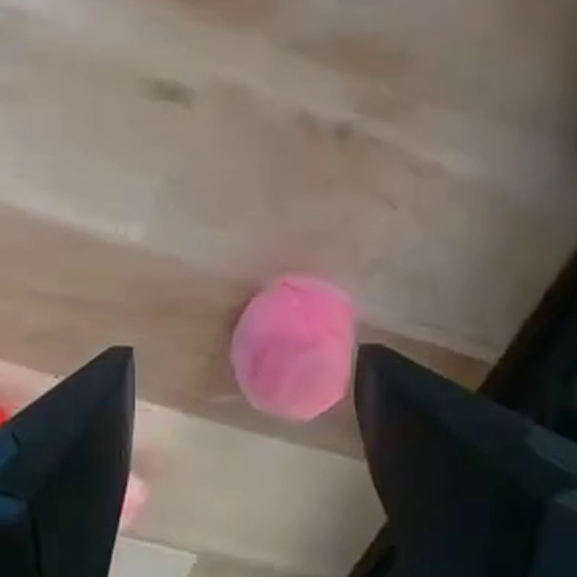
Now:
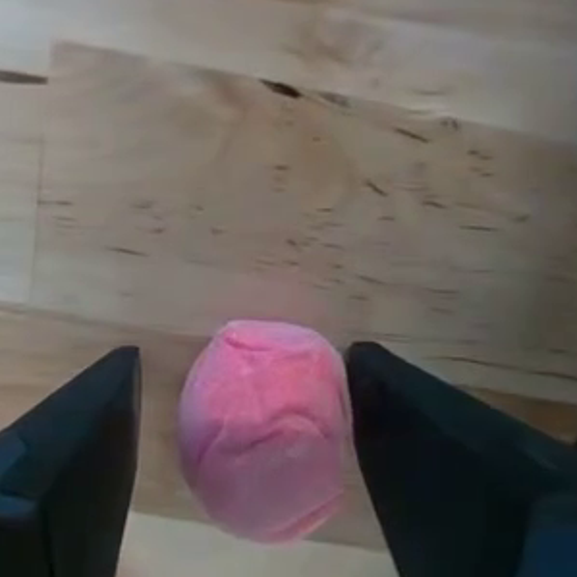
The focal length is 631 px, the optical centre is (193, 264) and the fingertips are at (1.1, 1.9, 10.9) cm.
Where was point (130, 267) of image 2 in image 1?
[221, 231]
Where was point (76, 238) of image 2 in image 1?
[188, 206]
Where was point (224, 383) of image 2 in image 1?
[273, 316]
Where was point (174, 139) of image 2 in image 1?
[269, 152]
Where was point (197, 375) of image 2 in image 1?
[253, 309]
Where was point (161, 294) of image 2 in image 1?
[237, 251]
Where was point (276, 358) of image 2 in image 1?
[308, 303]
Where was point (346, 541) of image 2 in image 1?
[336, 450]
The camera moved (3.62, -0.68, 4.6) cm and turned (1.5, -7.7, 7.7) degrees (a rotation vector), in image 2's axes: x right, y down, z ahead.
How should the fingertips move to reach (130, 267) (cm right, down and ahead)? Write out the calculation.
In image 1: (221, 231)
Lens distortion: small
With the camera's turn undone = (221, 231) rotated by (-1.5, 7.7, -7.7) degrees = (303, 238)
Shift in x = 303 - 130 = 173 px
Pixels from centre = 303 - 193 = 110 px
Depth = (focal length × move right - pixels from centre × move ahead) / shift = (631 × 3.62 - 110 × 4.6) / 173 = (2284.22 - 506) / 173 = 1778.22 / 173 = 10.3 cm
Right of the camera = (x - centre x) × depth / focal length = (130 - 193) × 10.3 / 631 = -1.0 cm
Down from the camera = (y - centre y) × depth / focal length = (267 - 264) × 10.3 / 631 = 0.0 cm
From the fingertips = (right, down, depth) - fingertips = (-1.0, 0.0, 10.3) - (1.1, 1.9, 10.9) = (-2.1, -1.9, -0.6) cm
Between the fingers? no
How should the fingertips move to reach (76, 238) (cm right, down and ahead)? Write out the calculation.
In image 1: (188, 206)
Lens distortion: small
With the camera's turn undone = (188, 206) rotated by (-1.5, 7.7, -7.7) degrees = (266, 218)
Shift in x = 266 - 76 = 190 px
Pixels from centre = 266 - 193 = 73 px
Depth = (focal length × move right - pixels from centre × move ahead) / shift = (631 × 3.62 - 73 × 4.6) / 190 = (2284.22 - 335.8) / 190 = 1948.42 / 190 = 10.3 cm
Right of the camera = (x - centre x) × depth / focal length = (76 - 193) × 10.3 / 631 = -1.9 cm
Down from the camera = (y - centre y) × depth / focal length = (238 - 264) × 10.3 / 631 = -0.4 cm
From the fingertips = (right, down, depth) - fingertips = (-1.9, -0.4, 10.3) - (1.1, 1.9, 10.9) = (-3.0, -2.3, -0.6) cm
Between the fingers? no
